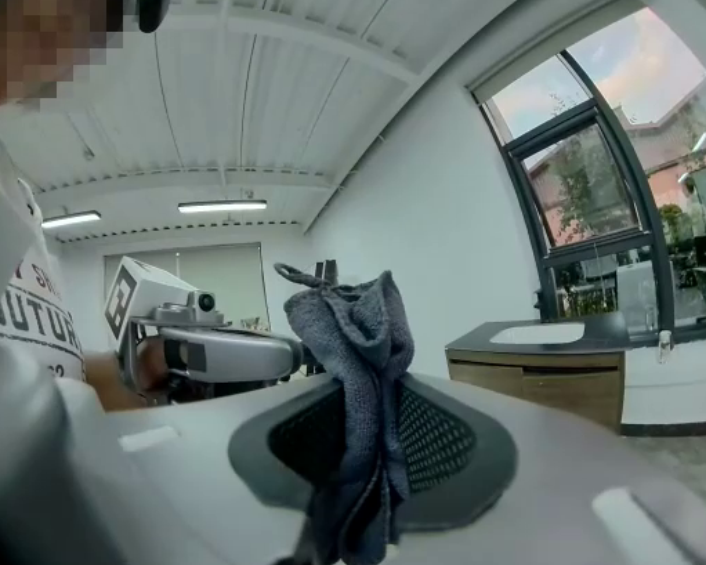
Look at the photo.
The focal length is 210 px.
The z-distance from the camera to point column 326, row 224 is 3.52 metres.
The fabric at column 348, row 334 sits 0.09 metres from the camera.
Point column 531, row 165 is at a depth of 1.06 metres.
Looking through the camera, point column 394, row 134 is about 1.85 metres away.
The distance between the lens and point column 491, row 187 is 1.13 metres.
